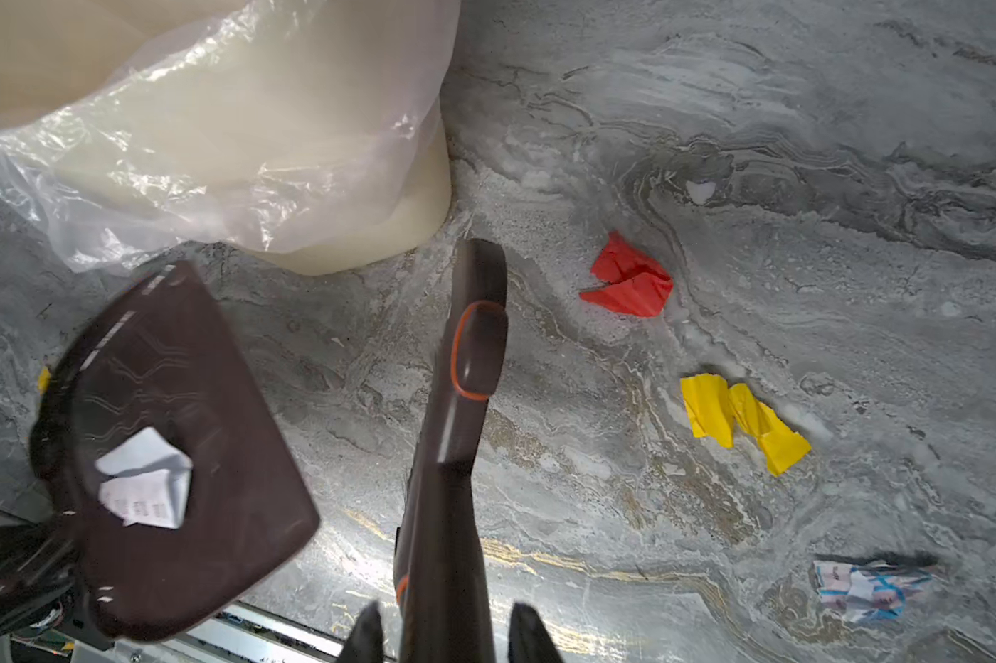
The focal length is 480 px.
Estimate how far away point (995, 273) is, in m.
0.32
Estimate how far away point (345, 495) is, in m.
0.43
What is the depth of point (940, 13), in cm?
34.4
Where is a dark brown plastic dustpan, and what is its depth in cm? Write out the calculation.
Pixel: (152, 369)
Edges: (89, 326), (224, 605)
Size in pixels = √((224 − 89)² + (605 − 326)²) = 310 px
Actual size ≈ 16.5 cm
Distance = focal length × actual size ÷ size in pixels = 480 × 16.5 ÷ 310 = 25.5 cm
